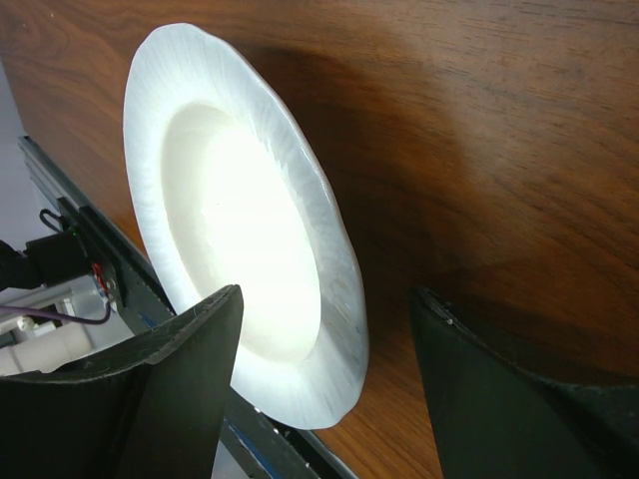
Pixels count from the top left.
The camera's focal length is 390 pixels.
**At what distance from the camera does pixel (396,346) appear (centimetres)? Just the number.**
17

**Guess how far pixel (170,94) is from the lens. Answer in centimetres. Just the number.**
16

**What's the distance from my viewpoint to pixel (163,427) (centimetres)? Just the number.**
8

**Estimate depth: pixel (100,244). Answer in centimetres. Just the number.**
46

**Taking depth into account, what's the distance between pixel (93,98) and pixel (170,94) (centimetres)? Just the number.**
23

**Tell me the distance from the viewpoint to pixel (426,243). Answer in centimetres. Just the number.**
14

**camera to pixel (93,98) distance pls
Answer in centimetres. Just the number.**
34

